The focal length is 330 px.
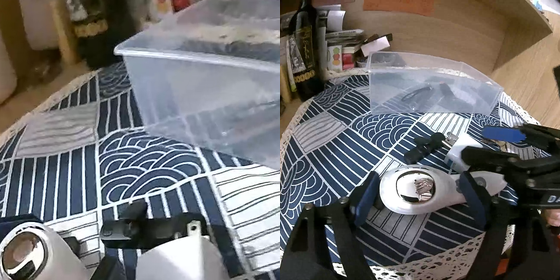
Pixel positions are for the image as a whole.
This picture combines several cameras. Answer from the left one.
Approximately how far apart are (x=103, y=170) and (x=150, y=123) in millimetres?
49

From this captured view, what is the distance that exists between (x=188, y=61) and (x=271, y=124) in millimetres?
59

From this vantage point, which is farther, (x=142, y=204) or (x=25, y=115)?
(x=25, y=115)

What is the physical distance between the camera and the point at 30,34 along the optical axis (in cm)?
46.3

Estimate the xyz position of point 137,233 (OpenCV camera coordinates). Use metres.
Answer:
(-0.002, 0.051, 0.173)

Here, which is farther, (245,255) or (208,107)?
(208,107)

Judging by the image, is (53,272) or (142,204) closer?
(53,272)

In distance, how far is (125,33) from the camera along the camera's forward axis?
384 mm

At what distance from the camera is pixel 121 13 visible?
37.2cm

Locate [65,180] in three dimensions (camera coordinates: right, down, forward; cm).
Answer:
(-5.6, 2.8, 23.7)

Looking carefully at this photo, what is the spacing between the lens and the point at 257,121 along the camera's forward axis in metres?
0.179

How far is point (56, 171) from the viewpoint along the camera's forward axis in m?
0.248

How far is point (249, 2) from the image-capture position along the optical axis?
28.5 cm

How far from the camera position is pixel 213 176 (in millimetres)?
199

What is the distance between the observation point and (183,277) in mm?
116

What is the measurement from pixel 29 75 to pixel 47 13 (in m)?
0.094

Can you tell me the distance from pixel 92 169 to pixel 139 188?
0.045 m

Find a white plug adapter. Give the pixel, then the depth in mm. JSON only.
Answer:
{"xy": [182, 273], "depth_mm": 118}
